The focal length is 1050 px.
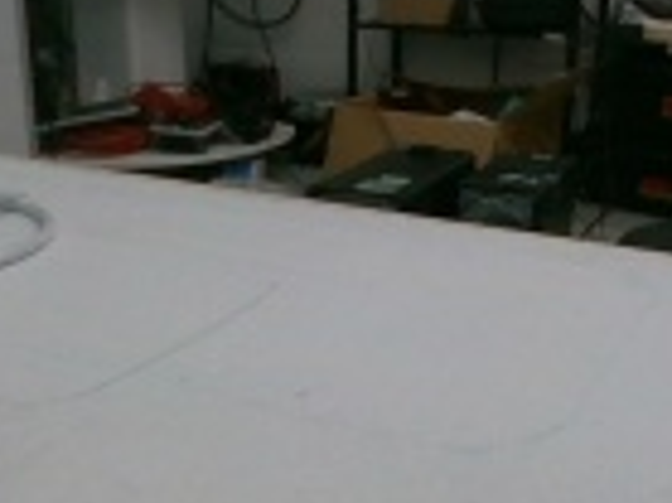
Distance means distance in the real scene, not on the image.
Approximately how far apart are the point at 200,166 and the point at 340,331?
2977 mm

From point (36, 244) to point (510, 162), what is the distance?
1.77 m

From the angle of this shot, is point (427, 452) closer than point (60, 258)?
Yes

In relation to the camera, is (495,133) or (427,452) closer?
(427,452)

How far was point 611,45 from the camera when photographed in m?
2.84

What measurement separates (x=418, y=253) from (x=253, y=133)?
3043mm

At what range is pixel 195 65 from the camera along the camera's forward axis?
12.014ft

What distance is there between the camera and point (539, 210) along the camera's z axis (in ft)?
6.15

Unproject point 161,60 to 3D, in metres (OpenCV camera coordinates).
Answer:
(-0.553, -0.602, 3.426)

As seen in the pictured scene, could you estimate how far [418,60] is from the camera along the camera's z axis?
3.50 meters

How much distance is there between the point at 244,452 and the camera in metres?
0.28

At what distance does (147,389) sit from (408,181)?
1.56 meters

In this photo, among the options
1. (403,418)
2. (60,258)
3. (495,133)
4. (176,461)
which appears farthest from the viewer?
(495,133)

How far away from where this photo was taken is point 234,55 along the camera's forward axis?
143.68 inches

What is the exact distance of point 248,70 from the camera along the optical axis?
140.42 inches

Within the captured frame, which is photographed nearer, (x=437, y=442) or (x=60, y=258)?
(x=437, y=442)

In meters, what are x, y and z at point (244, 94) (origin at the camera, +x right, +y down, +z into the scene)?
(-0.306, -0.519, 3.581)

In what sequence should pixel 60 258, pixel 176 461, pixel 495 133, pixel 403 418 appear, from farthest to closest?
pixel 495 133 → pixel 60 258 → pixel 403 418 → pixel 176 461

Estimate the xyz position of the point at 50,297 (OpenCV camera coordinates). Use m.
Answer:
(-0.106, 0.018, 0.393)

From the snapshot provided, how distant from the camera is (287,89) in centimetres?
363.3

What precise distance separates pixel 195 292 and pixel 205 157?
9.508 ft

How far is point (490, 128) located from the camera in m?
2.61

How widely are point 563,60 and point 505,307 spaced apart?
2.94 m
